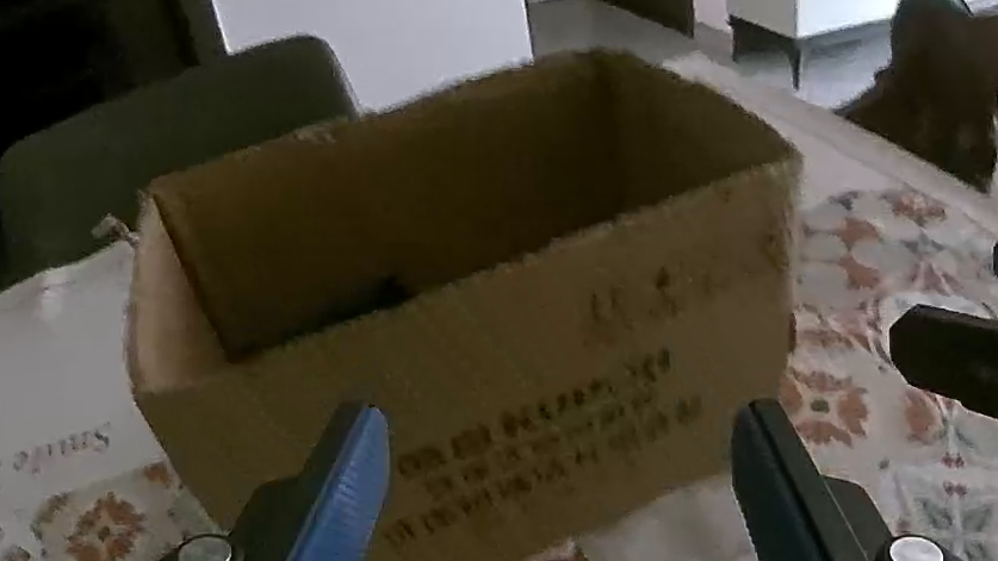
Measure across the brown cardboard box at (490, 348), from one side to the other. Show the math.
Physical size ≈ 20.3 cm
Edges: (409, 105), (554, 541)
Size in the image = √((554 - 409)² + (541 - 105)²) = 459 px
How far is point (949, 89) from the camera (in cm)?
66.5
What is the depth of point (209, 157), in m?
0.623
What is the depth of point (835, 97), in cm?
226.2
